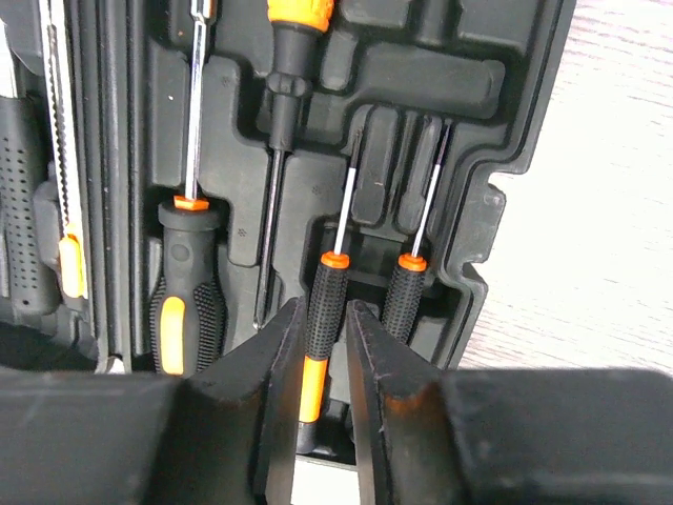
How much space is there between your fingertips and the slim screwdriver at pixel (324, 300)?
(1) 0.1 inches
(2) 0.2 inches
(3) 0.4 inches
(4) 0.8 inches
4
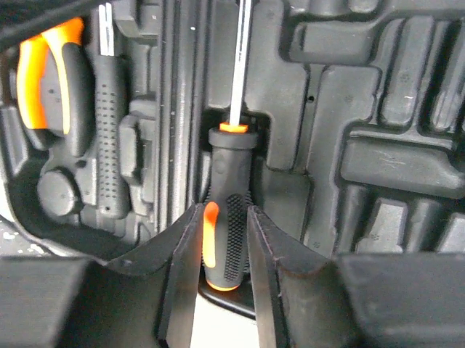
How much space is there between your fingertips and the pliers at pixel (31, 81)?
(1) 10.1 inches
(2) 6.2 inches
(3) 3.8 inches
2
